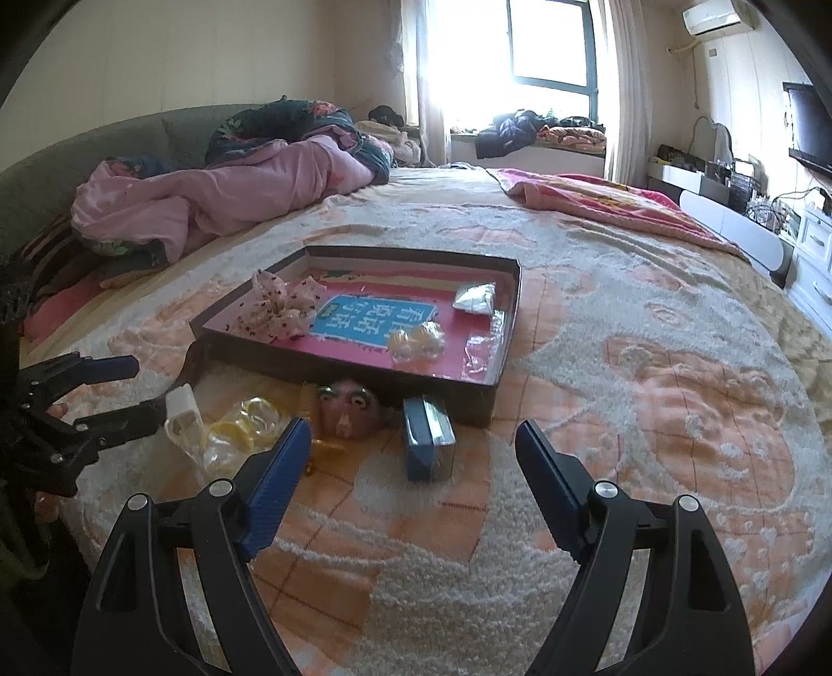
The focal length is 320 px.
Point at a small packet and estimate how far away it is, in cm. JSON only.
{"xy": [475, 299], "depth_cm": 31.8}
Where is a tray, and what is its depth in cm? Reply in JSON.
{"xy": [417, 275], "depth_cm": 40.0}
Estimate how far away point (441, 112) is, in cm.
213.3
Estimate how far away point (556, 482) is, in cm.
7.7
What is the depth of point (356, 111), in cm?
235.0
